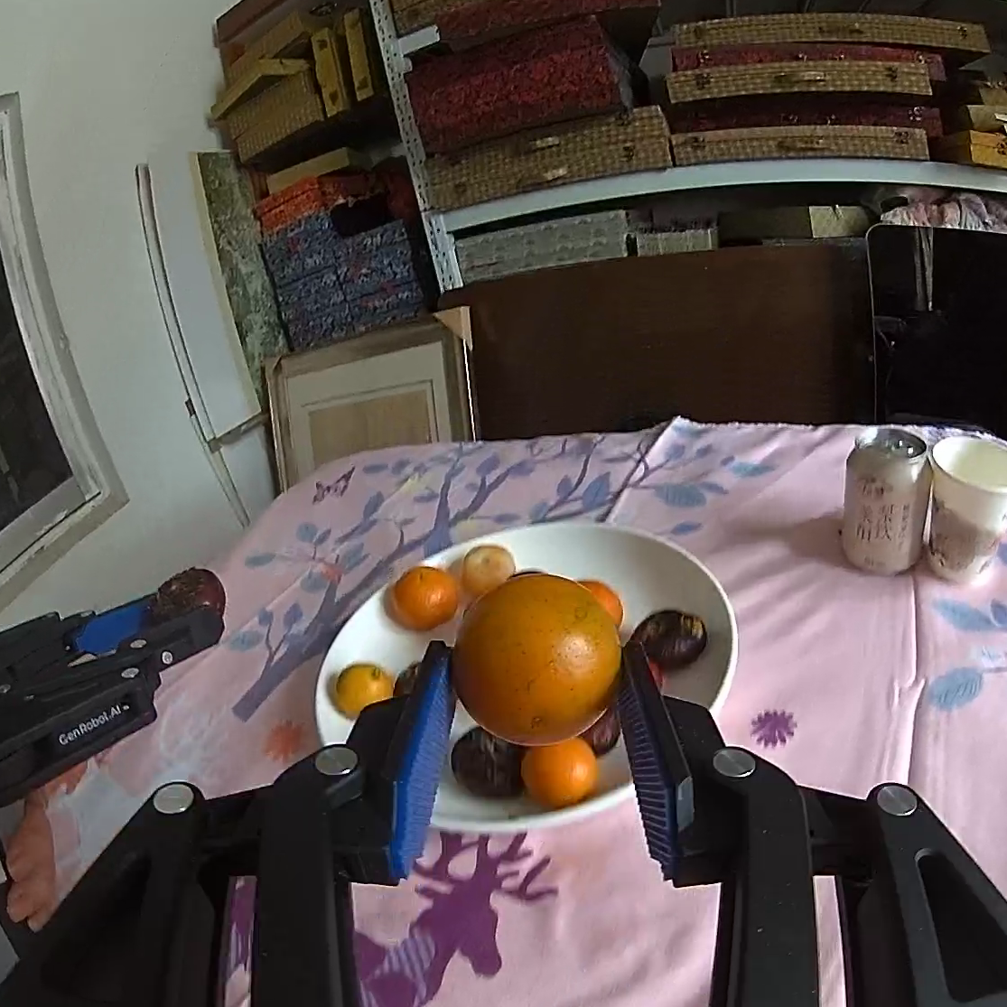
Q1. As the camera sees it, on which side, left or right, is the paper cup free to be touched without a sideways swipe also catching the smooth orange fruit at (536, 653)?
A1. right

Q2. Reading the scene left to right like a line of text, which comes first, the paper cup or the smooth orange fruit at (536, 653)?
A2. the smooth orange fruit

